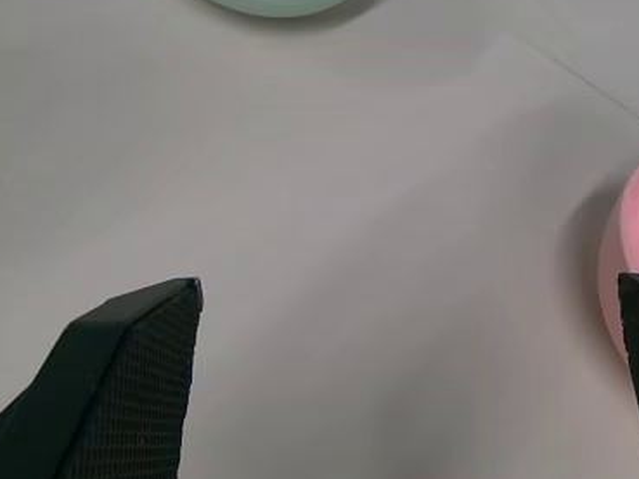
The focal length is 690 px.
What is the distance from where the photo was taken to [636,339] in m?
0.094

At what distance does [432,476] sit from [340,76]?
19.3 cm

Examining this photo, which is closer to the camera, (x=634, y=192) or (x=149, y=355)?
(x=149, y=355)

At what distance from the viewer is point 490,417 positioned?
248mm

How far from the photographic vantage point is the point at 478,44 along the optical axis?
377 millimetres

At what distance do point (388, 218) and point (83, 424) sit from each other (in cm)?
23.6

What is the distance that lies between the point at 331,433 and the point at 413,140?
150mm

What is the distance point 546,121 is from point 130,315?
31.4cm

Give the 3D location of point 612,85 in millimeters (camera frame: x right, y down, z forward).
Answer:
(169, -89, 384)

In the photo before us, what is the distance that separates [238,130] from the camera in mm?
301

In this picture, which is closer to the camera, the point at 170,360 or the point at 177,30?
the point at 170,360

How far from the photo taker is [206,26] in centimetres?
33.1

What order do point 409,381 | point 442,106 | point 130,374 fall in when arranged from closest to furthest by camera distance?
1. point 130,374
2. point 409,381
3. point 442,106

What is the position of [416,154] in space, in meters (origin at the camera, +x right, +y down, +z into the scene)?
(0.045, -0.040, 0.317)

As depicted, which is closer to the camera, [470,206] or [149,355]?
[149,355]

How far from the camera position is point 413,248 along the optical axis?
0.287m

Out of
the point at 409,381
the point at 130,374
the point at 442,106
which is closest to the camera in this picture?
the point at 130,374

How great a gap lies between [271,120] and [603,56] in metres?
0.220

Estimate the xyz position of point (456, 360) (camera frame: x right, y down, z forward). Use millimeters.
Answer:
(52, 46, 261)

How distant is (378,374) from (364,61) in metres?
0.169

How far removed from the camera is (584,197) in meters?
0.326

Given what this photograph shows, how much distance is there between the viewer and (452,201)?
1.003ft

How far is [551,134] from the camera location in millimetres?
347
